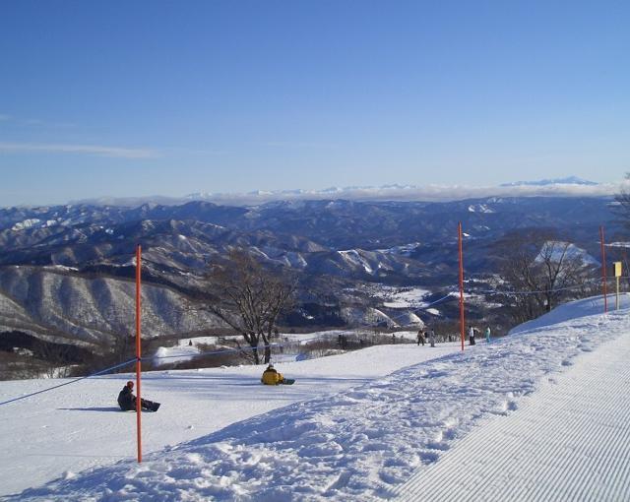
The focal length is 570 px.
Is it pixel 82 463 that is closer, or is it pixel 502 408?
pixel 502 408

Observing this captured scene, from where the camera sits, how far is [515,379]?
9.59 meters

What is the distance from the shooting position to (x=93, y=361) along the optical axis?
55.5 meters

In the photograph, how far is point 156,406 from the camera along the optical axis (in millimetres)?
15344

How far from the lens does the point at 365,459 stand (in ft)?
20.4

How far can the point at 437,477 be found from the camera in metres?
5.54

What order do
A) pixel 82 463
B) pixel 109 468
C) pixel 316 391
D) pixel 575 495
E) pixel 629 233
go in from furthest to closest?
pixel 629 233, pixel 316 391, pixel 82 463, pixel 109 468, pixel 575 495

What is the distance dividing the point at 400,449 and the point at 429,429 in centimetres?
77

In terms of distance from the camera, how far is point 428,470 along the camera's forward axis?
5699 mm

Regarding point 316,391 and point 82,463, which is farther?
point 316,391

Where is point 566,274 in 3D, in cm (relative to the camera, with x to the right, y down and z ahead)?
(1985, 183, 4528)

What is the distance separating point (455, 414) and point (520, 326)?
86.2 ft

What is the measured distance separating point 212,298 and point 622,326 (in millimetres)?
27678

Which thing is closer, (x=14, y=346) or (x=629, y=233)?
(x=629, y=233)

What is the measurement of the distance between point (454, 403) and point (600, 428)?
6.50 feet

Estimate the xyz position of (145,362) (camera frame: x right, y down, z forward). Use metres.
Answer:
(-14.27, 9.39, 48.22)

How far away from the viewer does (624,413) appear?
7551 millimetres

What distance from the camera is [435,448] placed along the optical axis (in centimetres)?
641

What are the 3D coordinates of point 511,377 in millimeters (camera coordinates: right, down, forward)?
(3348, 2156, 9781)

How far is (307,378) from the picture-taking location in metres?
20.7

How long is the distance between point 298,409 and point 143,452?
3.22 m

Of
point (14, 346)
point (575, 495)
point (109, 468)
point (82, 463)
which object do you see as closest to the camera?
point (575, 495)

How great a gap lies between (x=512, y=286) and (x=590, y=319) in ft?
98.7
